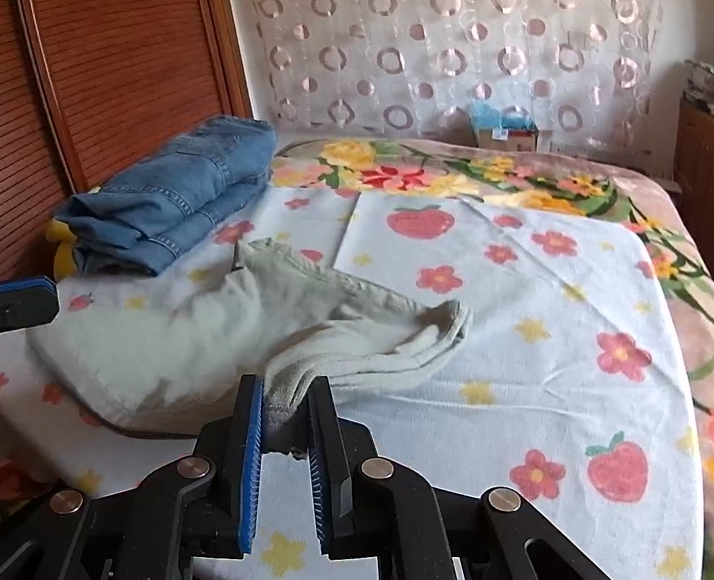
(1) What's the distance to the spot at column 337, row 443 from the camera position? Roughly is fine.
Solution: 9 centimeters
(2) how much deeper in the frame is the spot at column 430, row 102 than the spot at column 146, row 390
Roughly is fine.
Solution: 164 centimeters
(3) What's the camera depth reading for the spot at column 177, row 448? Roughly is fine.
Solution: 24 centimeters
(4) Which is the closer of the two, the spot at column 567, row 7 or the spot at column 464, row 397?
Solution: The spot at column 464, row 397
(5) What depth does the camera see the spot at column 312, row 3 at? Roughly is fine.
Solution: 176 centimeters
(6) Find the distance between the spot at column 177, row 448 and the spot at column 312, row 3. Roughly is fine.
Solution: 218 centimeters
